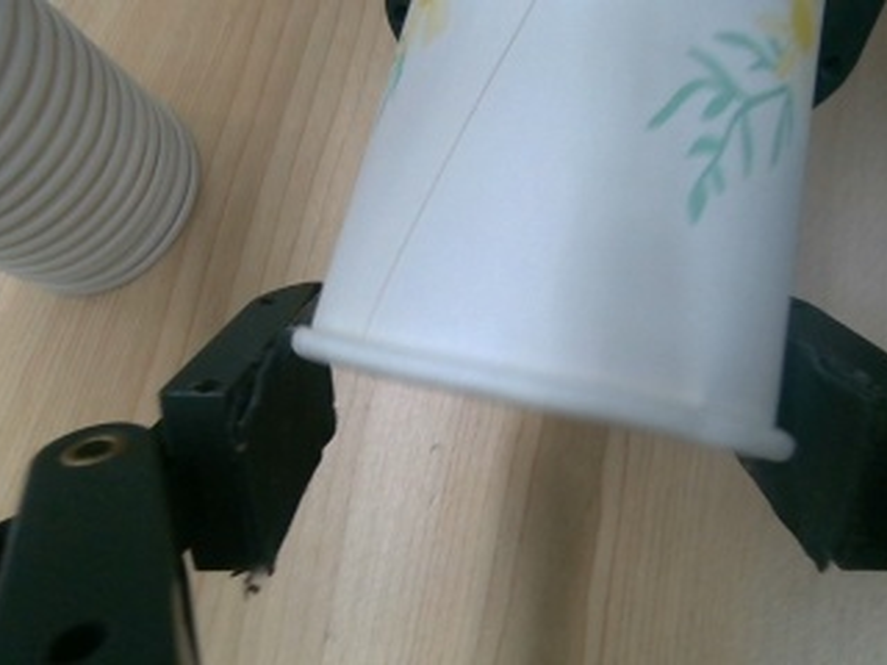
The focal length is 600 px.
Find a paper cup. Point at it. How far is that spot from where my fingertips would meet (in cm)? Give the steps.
Where the fingertips would meet: at (539, 372), depth ≈ 11.4 cm
Paper cup: at (558, 272), depth ≈ 7.6 cm
Forward = object depth − fingertip depth = 7.6 − 11.4 = -3.8 cm
Right of the fingertips ≈ -0.1 cm
Down from the fingertips ≈ -1.5 cm
Straight-line distance = √(forward² + right² + down²) = √((-3.8)² + (-0.1)² + (-1.5)²) = 4.1 cm
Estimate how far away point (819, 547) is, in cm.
8.1
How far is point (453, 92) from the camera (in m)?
0.071
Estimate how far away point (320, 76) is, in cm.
20.3
